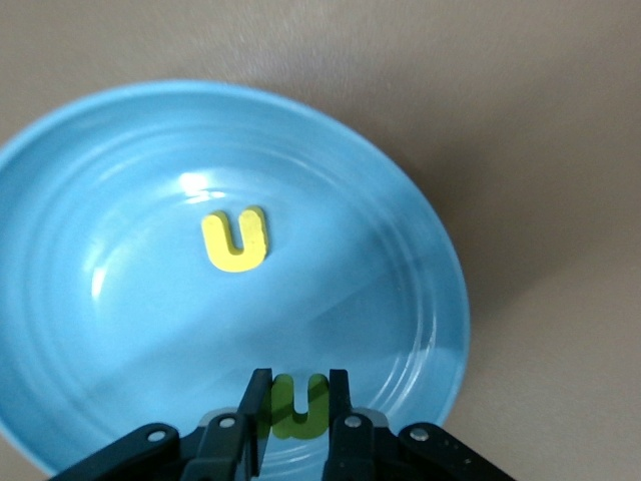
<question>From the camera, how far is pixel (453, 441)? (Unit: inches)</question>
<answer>4.2 inches.</answer>
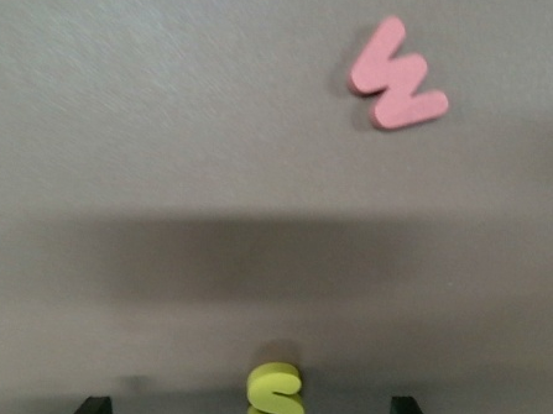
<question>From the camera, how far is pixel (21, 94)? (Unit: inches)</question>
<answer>5.9 inches.</answer>
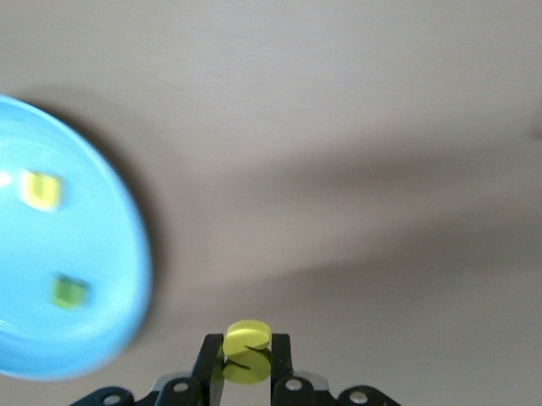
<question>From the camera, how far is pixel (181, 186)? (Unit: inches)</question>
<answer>9.6 inches.</answer>
